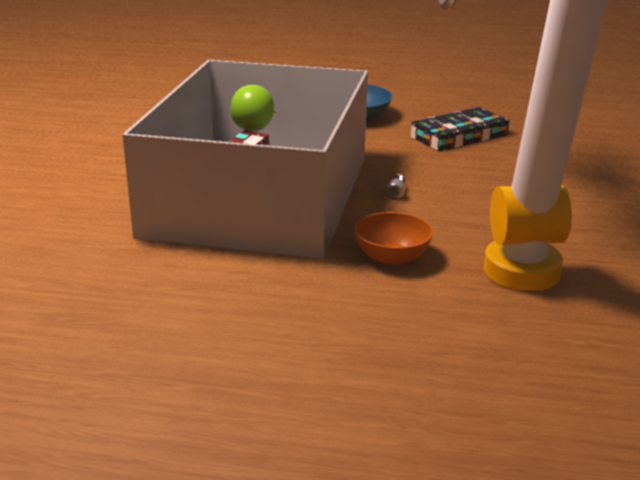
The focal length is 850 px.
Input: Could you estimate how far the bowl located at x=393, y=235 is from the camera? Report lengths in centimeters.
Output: about 131 centimeters
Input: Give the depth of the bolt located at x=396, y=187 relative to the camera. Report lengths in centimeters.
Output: about 144 centimeters
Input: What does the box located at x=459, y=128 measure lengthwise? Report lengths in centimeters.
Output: about 19 centimeters
